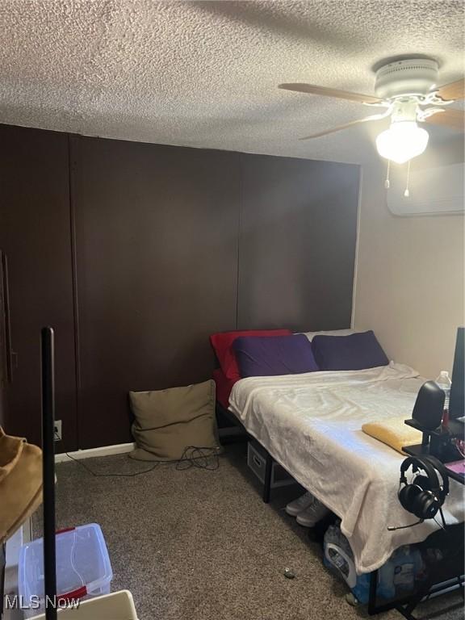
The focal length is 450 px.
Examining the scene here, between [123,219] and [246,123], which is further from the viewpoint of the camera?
[123,219]

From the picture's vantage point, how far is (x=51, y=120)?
2.64 meters

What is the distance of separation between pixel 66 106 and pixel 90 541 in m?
2.13

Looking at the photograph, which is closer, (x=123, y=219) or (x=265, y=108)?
(x=265, y=108)

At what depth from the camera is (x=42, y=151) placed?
2855mm

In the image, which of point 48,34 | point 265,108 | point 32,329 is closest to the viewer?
point 48,34

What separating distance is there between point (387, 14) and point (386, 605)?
225cm

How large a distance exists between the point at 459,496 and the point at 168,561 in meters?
1.39

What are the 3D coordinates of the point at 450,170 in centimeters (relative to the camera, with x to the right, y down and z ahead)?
(141, -90, 290)

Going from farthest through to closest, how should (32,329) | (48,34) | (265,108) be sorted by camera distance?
(32,329)
(265,108)
(48,34)

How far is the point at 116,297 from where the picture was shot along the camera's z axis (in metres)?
3.17

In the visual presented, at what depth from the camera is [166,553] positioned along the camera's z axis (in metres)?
2.26

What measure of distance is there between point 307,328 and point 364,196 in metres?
1.21

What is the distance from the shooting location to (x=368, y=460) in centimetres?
192

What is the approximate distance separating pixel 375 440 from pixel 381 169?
2.32 meters

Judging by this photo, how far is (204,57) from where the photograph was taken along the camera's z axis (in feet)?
5.52

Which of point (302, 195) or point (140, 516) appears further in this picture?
point (302, 195)

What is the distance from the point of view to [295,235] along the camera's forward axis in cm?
361

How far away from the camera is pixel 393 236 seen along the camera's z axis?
3471 millimetres

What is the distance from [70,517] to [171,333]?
1373mm

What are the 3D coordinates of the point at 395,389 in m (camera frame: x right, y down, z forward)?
(1.09, 0.53, 3.00)

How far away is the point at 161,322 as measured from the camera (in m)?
3.32

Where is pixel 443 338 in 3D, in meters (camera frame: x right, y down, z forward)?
(1.44, 0.20, 3.07)
